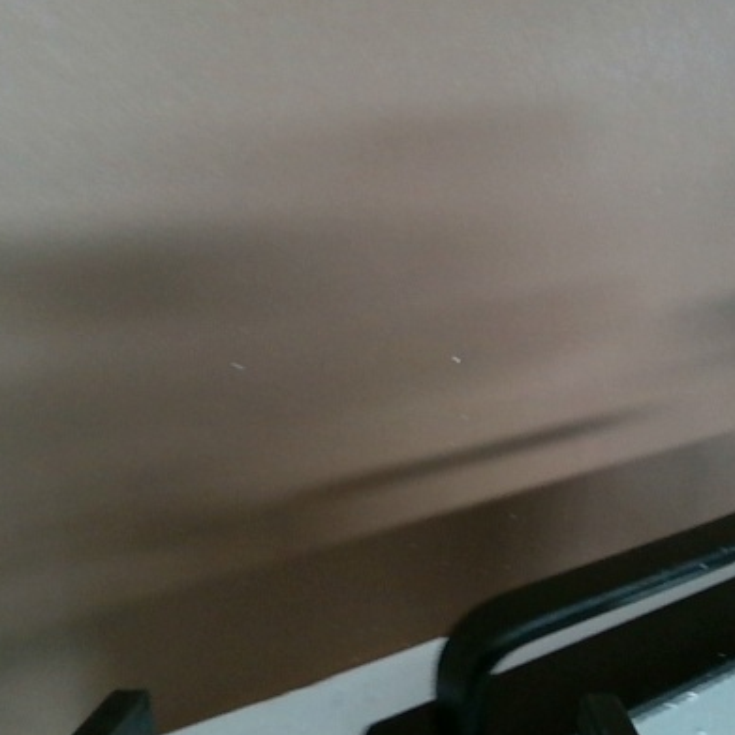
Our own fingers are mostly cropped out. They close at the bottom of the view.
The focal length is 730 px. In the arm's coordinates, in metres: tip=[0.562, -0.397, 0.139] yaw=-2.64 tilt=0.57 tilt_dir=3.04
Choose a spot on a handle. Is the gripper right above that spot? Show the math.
Handle: pixel (534, 611)
Spot straight below the gripper: (209, 465)
Offset right in the picture ≈ 0.052 m
Offset up in the picture ≈ 0.003 m
Picture right, in the arm's axes = (cos(yaw), sin(yaw)) = (cos(-2.64), sin(-2.64)) = (-0.877, -0.481)
Picture up, in the arm's axes = (-sin(yaw), cos(yaw)) = (0.481, -0.877)
Move = offset right × picture right + offset up × picture up = 0.052 × (-0.877, -0.481) + 0.003 × (0.481, -0.877) = (-0.044, -0.028) m
Goal = tip + move = (0.562, -0.397) + (-0.044, -0.028) = (0.518, -0.425) m
Length of the move = √((-0.044)² + (-0.028)²) = 0.052 m
Lined up (within 0.02 m)? 0.052 ≥ 0.02, so no
